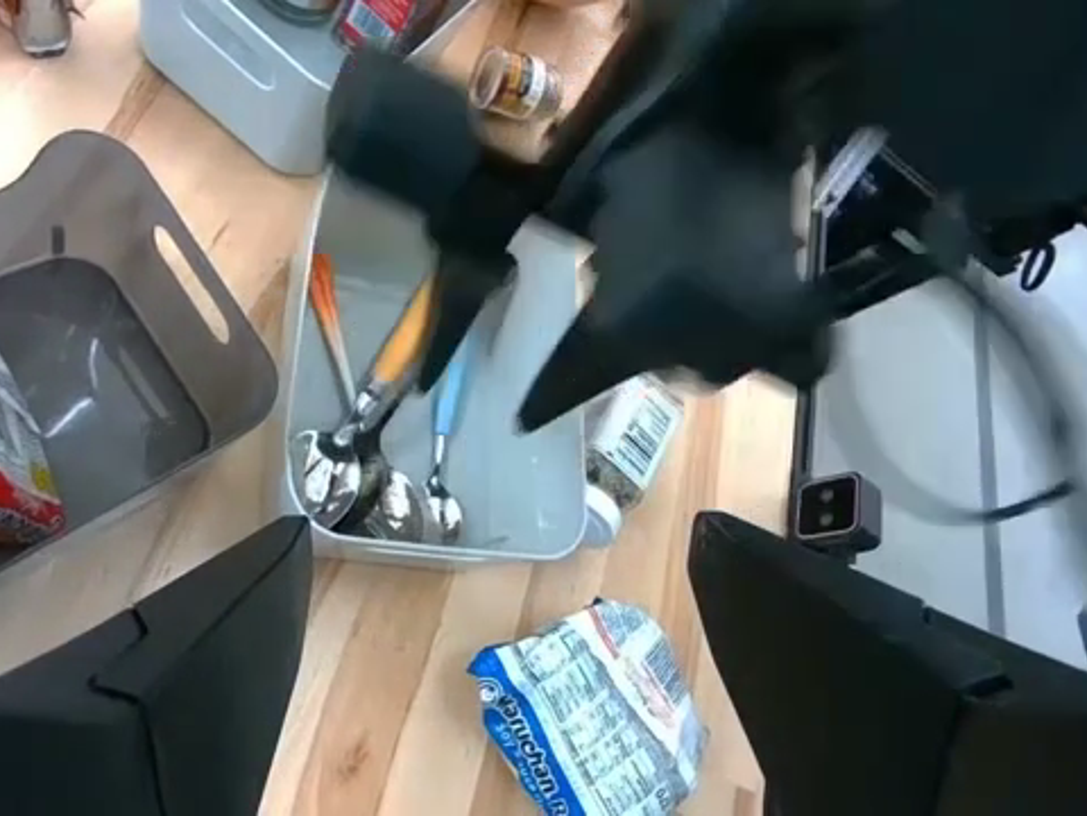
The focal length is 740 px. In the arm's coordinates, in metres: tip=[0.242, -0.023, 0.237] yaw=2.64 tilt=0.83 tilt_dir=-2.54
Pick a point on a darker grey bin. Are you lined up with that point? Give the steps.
Darker grey bin: pixel (93, 388)
Going straight down, the gripper lands at: (208, 642)
Gap right in the picture ≈ -0.063 m
Gap up in the picture ≈ 0.109 m
Picture right, in the arm's axes = (cos(yaw), sin(yaw)) = (cos(2.64), sin(2.64)) = (-0.877, 0.481)
Picture up, in the arm's axes = (-sin(yaw), cos(yaw)) = (-0.481, -0.877)
Move = gap right × picture right + gap up × picture up = -0.063 × (-0.877, 0.481) + 0.109 × (-0.481, -0.877) = (0.003, -0.126) m
New position = tip + move = (0.242, -0.023) + (0.003, -0.126) = (0.245, -0.149) m
Length of the move = √(0.003² + (-0.126)²) = 0.126 m
Lined up (within 0.02 m)? 0.126 ≥ 0.02, so no
